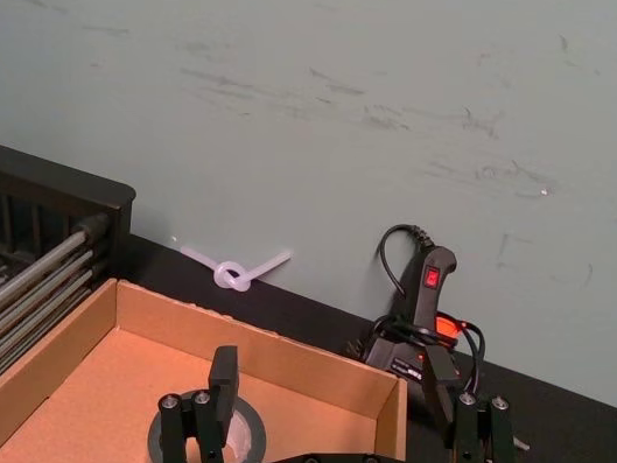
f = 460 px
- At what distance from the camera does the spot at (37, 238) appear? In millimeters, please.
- 317 mm
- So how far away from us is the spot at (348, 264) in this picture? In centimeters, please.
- 37.0 cm
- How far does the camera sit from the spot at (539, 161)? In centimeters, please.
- 29.2 cm
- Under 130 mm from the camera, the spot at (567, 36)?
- No
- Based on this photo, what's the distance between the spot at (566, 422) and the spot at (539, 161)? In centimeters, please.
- 19.5 cm
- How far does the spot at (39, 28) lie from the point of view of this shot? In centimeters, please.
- 36.3 cm
